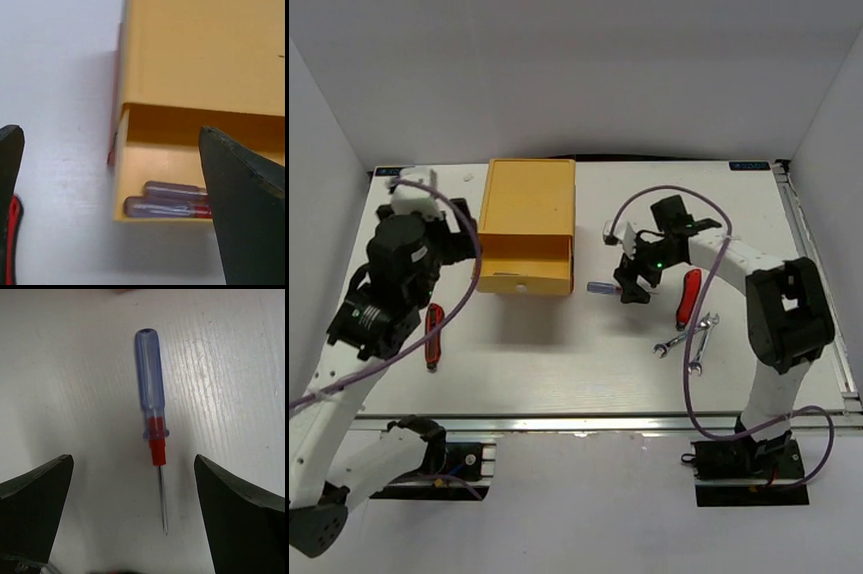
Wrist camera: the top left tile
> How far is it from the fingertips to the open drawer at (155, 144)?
It measures 20 cm.
